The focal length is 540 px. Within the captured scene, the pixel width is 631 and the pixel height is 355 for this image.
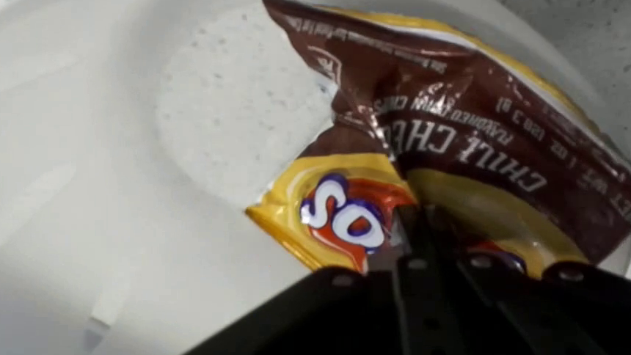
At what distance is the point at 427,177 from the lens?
16.7cm

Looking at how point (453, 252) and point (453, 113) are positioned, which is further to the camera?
point (453, 113)

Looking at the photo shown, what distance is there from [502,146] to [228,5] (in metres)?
0.10

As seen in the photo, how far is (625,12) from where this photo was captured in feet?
0.66

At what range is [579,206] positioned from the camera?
16.3 cm

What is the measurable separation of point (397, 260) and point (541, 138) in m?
0.06

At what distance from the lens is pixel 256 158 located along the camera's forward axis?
0.775ft

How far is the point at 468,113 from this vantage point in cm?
15.8

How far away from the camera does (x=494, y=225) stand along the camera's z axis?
168 millimetres

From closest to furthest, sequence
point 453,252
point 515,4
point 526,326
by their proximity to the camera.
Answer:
point 526,326, point 453,252, point 515,4

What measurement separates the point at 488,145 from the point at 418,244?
0.04 meters

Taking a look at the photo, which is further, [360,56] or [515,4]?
[515,4]

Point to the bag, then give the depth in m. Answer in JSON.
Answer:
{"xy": [457, 108], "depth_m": 0.159}

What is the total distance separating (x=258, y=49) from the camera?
0.20 metres

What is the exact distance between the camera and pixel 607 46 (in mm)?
210

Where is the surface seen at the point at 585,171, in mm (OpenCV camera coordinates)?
(80, -2, 159)

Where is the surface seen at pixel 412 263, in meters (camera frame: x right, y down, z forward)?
(0.023, 0.021, 0.127)

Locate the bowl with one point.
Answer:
[61, 159]

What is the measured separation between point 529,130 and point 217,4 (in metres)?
0.11
